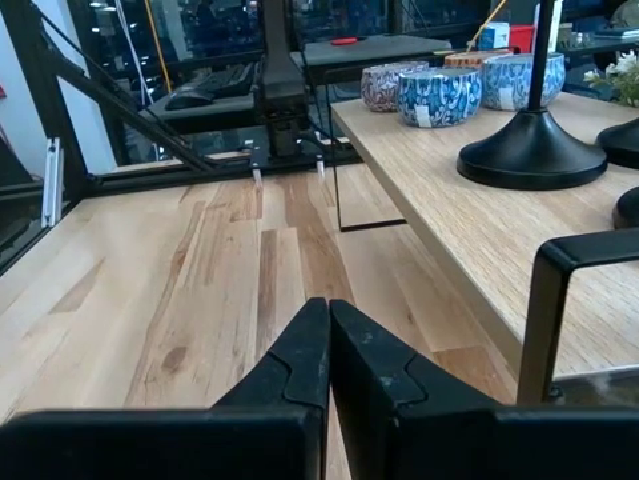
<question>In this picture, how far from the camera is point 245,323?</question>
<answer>0.374 m</answer>
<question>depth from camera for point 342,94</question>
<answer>1.110 m</answer>
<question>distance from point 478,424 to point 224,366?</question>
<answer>0.312 m</answer>
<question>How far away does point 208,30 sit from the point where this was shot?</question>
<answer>3.402 m</answer>
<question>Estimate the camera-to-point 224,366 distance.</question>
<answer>0.328 m</answer>
